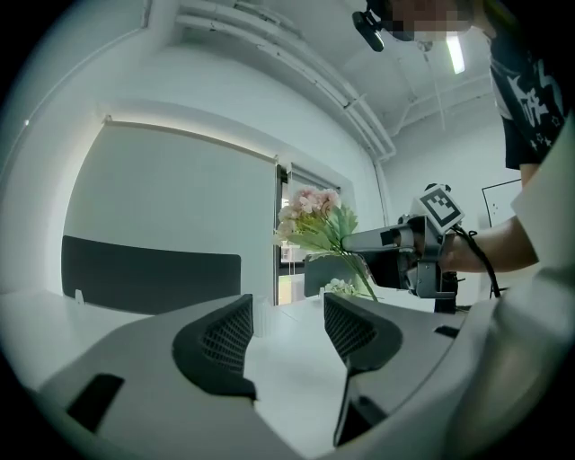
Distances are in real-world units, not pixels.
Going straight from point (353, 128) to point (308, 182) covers 142 centimetres.
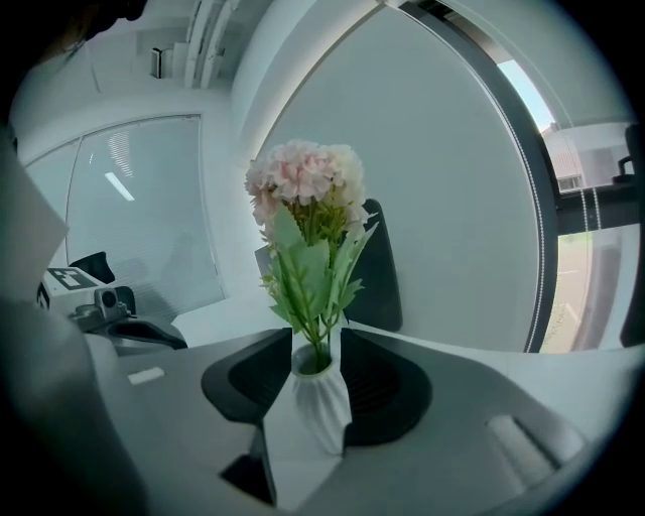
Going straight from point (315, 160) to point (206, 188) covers 120 centimetres.
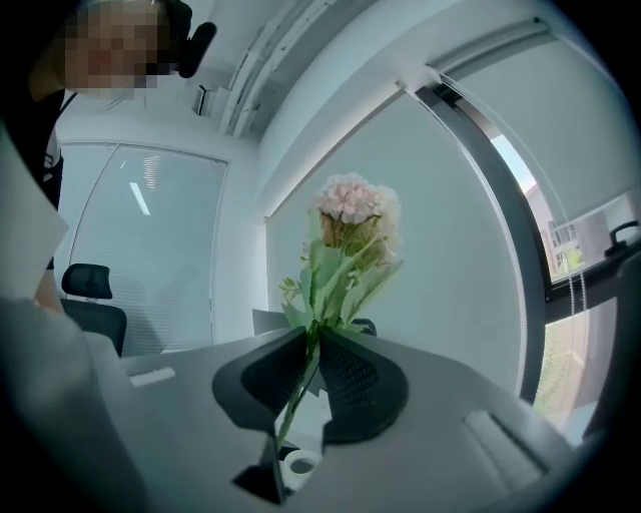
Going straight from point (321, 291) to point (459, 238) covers 36 centimetres.
